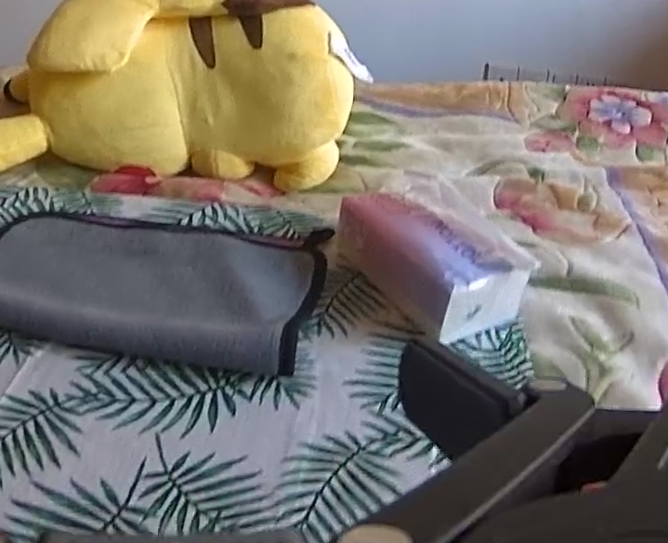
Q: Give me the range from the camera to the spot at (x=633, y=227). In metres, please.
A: 0.74 metres
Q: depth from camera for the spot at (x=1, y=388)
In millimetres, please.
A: 429 millimetres
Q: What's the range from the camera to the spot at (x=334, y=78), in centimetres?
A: 74 centimetres
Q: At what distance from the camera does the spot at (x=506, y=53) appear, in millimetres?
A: 1712 millimetres
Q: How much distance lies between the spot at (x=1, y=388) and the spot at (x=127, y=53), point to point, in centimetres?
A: 43 centimetres
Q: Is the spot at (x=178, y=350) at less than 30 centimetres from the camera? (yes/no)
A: No
